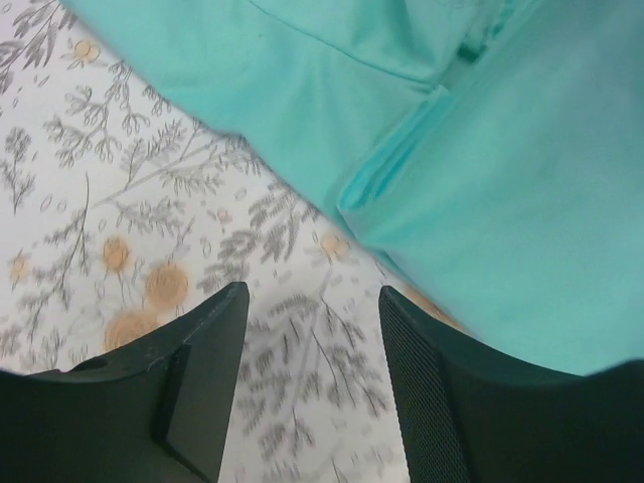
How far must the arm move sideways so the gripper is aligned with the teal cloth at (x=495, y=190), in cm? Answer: Around 9.7 cm right.
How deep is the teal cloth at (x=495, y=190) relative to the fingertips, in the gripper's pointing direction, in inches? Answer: Approximately 2.9 in.
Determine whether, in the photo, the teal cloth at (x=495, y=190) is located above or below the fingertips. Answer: The teal cloth at (x=495, y=190) appears above the fingertips in the photo.
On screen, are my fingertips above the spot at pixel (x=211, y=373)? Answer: Yes.
